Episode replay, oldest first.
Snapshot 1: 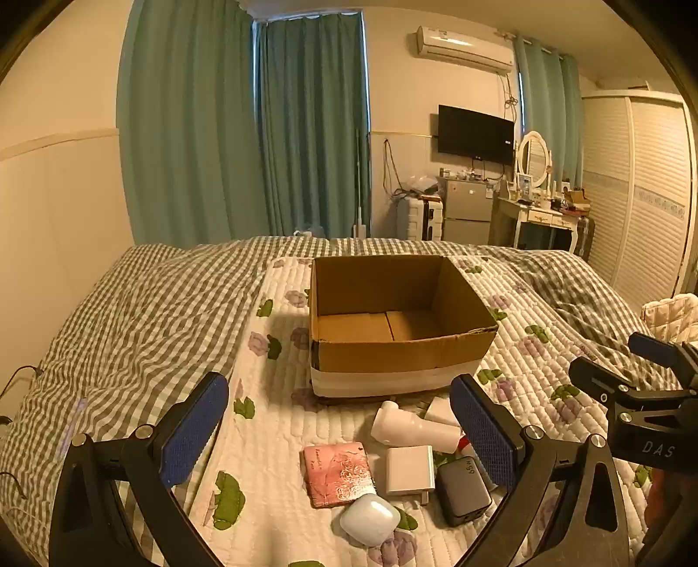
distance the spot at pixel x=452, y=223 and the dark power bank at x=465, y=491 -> It's about 1.891 meters.
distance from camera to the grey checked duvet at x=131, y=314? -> 0.354 meters, roughly.
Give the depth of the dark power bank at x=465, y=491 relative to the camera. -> The depth is 0.180 meters.
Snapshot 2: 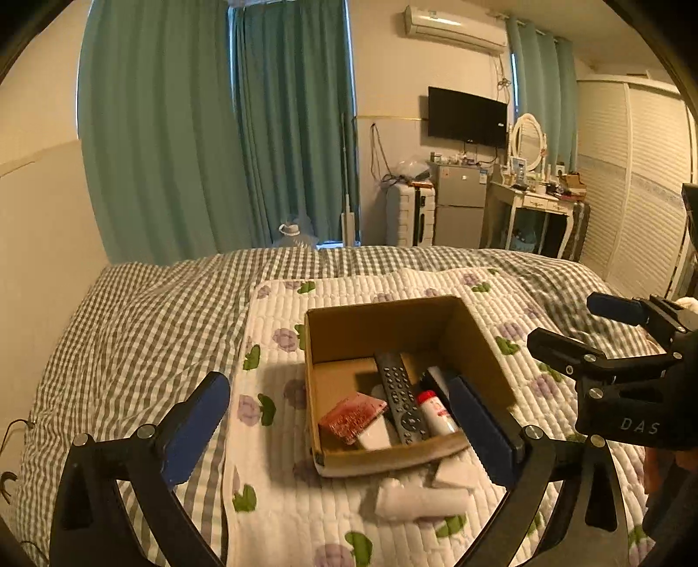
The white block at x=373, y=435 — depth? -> It's 0.277 meters away.
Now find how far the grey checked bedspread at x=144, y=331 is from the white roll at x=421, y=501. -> About 0.439 meters apart.
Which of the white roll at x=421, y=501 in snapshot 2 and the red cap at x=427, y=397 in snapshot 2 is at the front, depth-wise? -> Going with the white roll.
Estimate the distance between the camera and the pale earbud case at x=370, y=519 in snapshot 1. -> I'd say 0.173 meters.
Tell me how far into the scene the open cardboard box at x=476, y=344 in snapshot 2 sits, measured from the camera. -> About 0.308 meters.
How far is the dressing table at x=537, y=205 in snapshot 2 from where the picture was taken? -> Depth: 1.528 meters.
